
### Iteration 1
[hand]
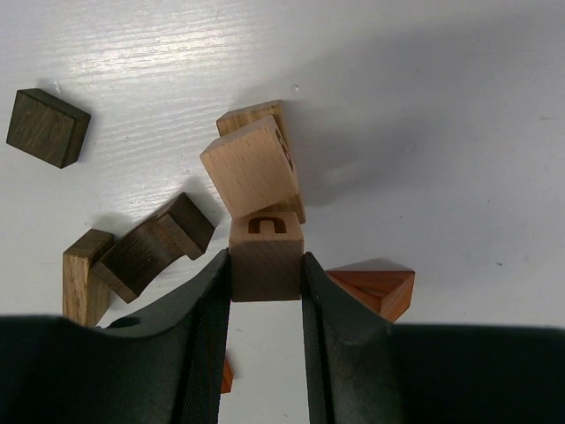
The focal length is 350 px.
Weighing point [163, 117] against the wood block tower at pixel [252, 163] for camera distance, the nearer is the wood block tower at pixel [252, 163].

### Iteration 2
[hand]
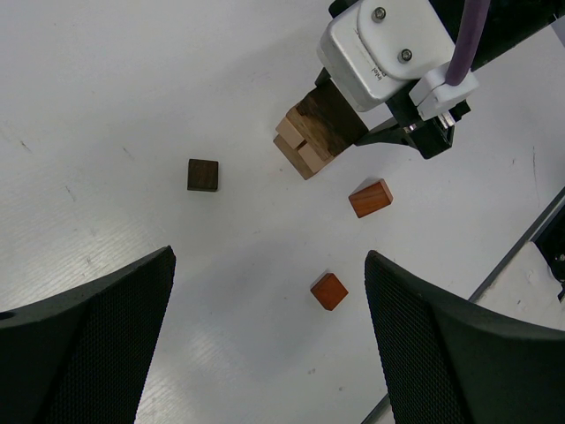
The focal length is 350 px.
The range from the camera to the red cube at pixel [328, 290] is 377 mm.
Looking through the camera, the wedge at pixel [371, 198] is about 409 mm away.
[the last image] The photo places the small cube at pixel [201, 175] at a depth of 351 mm.
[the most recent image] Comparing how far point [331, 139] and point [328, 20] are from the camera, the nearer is point [331, 139].

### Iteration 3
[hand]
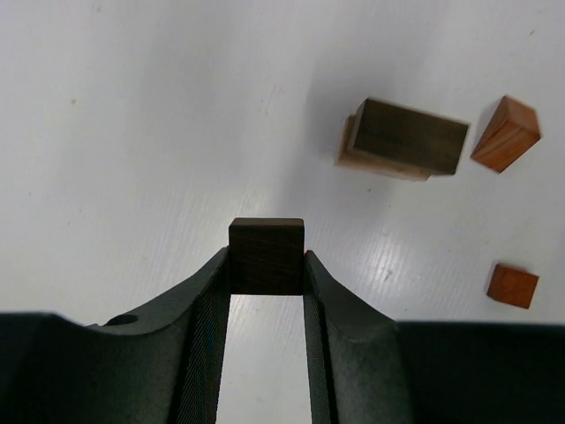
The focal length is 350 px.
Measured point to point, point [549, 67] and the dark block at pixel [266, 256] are 302 mm apart.
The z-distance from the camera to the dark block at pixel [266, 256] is 140 mm.
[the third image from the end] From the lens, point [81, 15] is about 165 mm away.
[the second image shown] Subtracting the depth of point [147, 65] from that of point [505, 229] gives 134 mm.
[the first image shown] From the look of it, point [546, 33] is 166 mm from the camera.
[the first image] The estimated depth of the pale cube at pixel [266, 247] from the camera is 135 mm.
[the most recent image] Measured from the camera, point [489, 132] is 279 mm away.
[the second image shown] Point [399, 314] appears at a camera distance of 104 mm.
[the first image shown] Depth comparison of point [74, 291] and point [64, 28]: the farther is point [74, 291].
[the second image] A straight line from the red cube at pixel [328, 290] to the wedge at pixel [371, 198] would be 120 mm long.
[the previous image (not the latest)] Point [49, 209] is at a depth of 314 mm.
